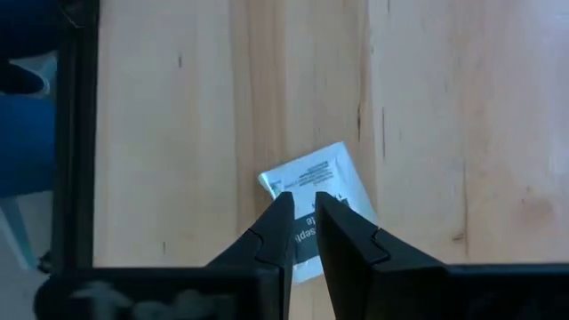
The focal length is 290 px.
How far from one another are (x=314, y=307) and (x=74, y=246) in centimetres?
12.1

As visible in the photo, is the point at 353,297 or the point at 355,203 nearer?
the point at 353,297

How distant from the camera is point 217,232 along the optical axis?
0.466 feet

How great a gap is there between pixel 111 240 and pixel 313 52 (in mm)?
138

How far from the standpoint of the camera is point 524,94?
0.483 feet

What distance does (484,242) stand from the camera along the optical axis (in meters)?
0.14

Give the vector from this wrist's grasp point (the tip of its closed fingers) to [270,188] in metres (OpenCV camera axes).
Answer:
(-0.017, -0.004, 0.032)

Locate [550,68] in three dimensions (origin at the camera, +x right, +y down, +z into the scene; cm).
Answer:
(13.8, -4.7, 14.8)

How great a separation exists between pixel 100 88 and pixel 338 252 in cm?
14.1

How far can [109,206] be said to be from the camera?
14.3cm

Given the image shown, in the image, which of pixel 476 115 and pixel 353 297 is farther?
pixel 476 115

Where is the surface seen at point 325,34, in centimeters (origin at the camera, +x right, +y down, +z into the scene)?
(2.2, -6.4, 14.9)

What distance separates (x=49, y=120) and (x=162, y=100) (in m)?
0.06

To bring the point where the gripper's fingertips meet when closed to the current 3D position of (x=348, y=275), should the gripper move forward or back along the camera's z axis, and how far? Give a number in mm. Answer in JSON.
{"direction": "back", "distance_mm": 36}

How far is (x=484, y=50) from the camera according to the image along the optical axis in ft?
0.49

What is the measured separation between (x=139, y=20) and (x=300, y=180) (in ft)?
0.38

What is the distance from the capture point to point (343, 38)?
0.15m

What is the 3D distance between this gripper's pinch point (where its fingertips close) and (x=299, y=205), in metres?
0.03

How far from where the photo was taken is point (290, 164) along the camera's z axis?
14.3 centimetres

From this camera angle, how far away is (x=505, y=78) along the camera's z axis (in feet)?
0.48

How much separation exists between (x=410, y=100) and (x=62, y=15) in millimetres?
181

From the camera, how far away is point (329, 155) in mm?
144

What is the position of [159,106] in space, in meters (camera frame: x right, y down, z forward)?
(-0.063, -0.027, 0.146)

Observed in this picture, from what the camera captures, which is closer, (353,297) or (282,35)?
(353,297)

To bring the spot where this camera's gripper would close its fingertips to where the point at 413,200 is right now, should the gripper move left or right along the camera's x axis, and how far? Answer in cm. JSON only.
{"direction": "right", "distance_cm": 5.4}
